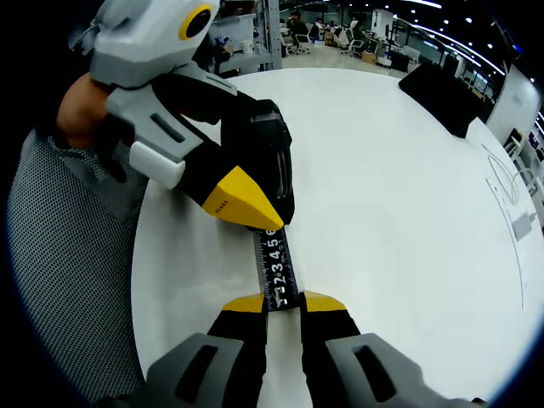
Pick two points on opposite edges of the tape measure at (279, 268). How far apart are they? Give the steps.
Real span ≈ 2.4 cm
Edge pixels: (259, 273), (291, 266)
Apparent span = √((291 - 259)² + (273 - 266)²) = 33 px
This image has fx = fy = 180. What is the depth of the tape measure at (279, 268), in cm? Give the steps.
Distance from the camera = focal length · real span / apparent span = 180 · 2.4 / 33 = 13.1 cm
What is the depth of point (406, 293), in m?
0.11
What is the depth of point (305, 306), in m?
0.09
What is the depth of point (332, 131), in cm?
21.6
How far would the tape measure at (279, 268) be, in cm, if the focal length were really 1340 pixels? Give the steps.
Distance from the camera = focal length · real span / apparent span = 1340 · 2.4 / 33 = 97.5 cm
